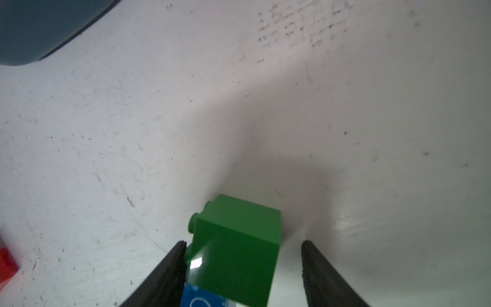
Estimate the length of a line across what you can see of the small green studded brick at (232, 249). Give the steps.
Physical size ≈ 3.8 cm
Opposite edges: (192, 240), (276, 259)
Apparent size = √((276 − 192)² + (259 − 240)²) = 86 px
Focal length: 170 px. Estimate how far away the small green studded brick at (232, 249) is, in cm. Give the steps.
Distance = focal length × physical size ÷ apparent size = 170 × 3.8 ÷ 86 = 7.5 cm
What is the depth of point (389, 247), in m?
0.090
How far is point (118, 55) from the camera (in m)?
0.115
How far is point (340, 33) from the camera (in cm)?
8.7
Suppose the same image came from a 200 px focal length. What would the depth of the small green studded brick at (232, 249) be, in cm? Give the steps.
Distance = focal length × physical size ÷ apparent size = 200 × 3.8 ÷ 86 = 8.8 cm
